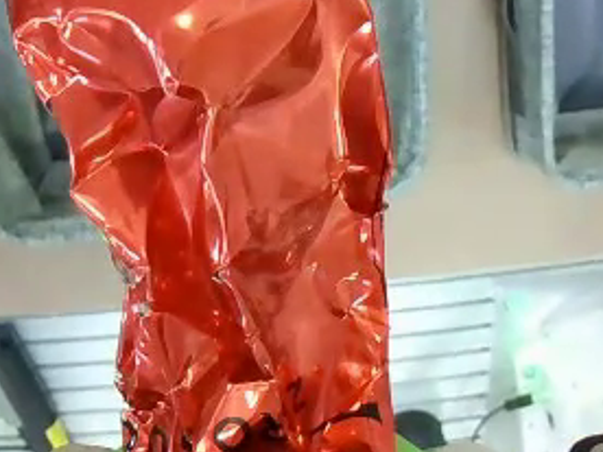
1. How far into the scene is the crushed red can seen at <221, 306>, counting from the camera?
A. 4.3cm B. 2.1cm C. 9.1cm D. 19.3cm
C.
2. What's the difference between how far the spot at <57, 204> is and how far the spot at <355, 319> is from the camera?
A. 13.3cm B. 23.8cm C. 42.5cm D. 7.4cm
C.
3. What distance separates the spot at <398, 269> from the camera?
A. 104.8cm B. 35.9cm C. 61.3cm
C.
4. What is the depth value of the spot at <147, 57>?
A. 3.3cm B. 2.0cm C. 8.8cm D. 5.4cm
C.
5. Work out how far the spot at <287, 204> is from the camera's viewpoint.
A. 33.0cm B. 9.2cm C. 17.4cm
B.
